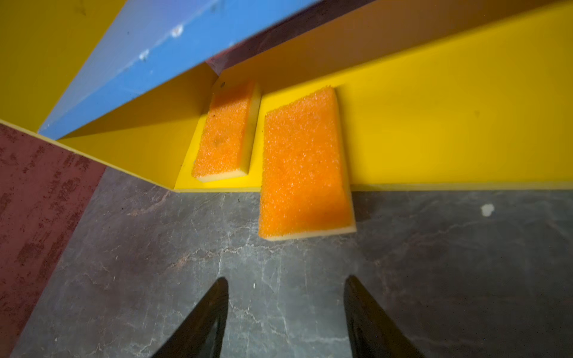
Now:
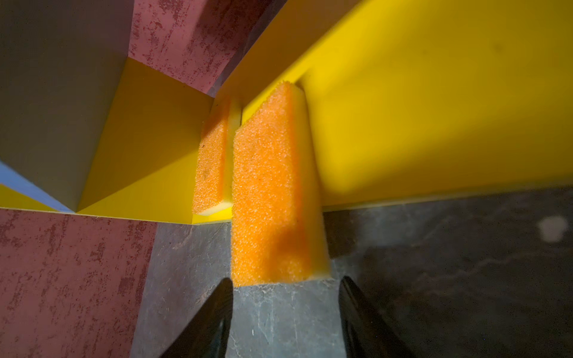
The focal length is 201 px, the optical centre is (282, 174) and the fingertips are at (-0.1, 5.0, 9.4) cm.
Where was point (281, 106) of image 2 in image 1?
[328, 104]
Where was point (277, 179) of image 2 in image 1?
[320, 156]
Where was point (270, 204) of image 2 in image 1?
[311, 173]
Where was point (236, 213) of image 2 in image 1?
[267, 178]
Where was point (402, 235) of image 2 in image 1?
[404, 210]
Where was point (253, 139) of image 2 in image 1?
[291, 122]
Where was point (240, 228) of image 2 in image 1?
[272, 190]
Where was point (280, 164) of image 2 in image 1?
[326, 146]
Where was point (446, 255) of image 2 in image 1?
[431, 222]
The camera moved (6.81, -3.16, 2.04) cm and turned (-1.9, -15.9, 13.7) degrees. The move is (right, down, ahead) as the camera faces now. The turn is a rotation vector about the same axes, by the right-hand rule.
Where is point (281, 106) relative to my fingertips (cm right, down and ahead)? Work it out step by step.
Match in image 1: (328, 104)
Lens distortion: small
Corrected for the turn = (328, 104) rotated by (1.9, 15.9, -13.7) degrees = (371, 72)
Disparity in x = 371 − 281 = 90 px
Pixels from centre = 371 − 282 = 89 px
Depth = (focal length × move right − pixels from centre × move ahead) / disparity = (201 × 6.81 − 89 × 2.04) / 90 = (1368.81 − 181.56) / 90 = 1187.25 / 90 = 13.2 cm
Right of the camera ≈ -0.1 cm
Down from the camera ≈ -4.2 cm
Offset = (right, down, depth) − fingertips = (-0.1, -4.2, 13.2) − (-0.1, 5.0, 9.4) = (0.0, -9.2, 3.8) cm
Would the fingertips close on that exact spot? no
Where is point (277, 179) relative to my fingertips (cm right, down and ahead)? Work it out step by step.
Match in image 1: (320, 156)
Lens distortion: small
Corrected for the turn = (320, 156) rotated by (1.9, 15.9, -13.7) degrees = (375, 131)
Disparity in x = 375 − 277 = 98 px
Pixels from centre = 375 − 282 = 93 px
Depth = (focal length × move right − pixels from centre × move ahead) / disparity = (201 × 6.81 − 93 × 2.04) / 98 = (1368.81 − 189.72) / 98 = 1179.09 / 98 = 12.0 cm
Right of the camera = (x − centre x) × depth / focal length = (277 − 282) × 12.0 / 201 = -0.3 cm
Down from the camera = (y − centre y) × depth / focal length = (179 − 174) × 12.0 / 201 = 0.3 cm
Offset = (right, down, depth) − fingertips = (-0.3, 0.3, 12.0) − (-0.1, 5.0, 9.4) = (-0.2, -4.7, 2.6) cm
Would the fingertips close on that exact spot? no
